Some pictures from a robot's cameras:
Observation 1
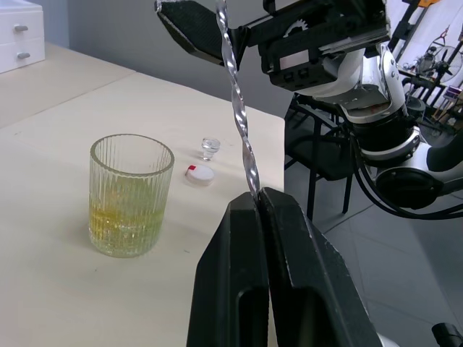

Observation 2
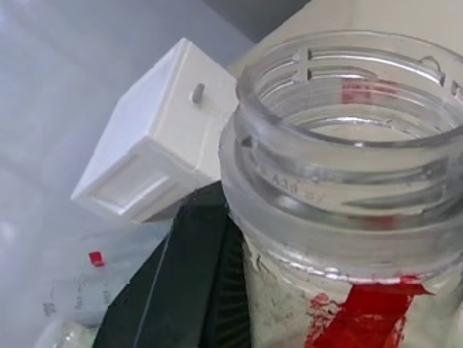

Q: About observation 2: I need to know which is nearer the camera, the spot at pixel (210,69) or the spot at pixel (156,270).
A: the spot at pixel (156,270)
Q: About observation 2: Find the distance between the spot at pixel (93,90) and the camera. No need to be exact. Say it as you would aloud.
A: ninety-two centimetres
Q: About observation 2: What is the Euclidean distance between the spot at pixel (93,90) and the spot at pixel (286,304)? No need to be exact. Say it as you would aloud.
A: eighty-nine centimetres
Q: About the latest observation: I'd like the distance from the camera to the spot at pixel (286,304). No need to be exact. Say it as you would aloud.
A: seven centimetres
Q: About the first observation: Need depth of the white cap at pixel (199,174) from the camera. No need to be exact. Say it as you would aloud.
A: forty centimetres
